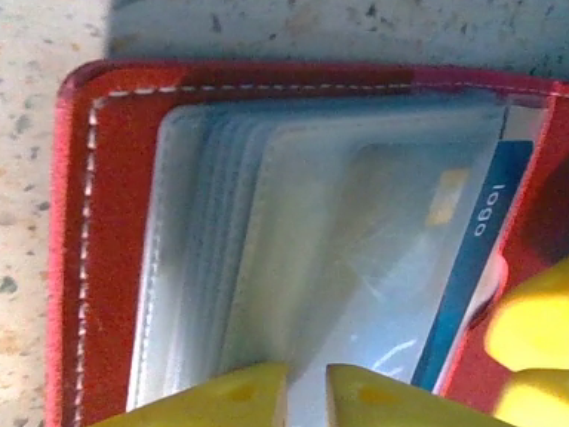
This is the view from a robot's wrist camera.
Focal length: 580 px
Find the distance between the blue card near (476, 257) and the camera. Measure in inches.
5 inches, roughly.
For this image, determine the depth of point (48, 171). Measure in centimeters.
7 centimeters from the camera.
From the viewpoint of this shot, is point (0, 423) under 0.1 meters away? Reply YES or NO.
YES
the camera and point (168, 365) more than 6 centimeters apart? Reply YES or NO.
YES
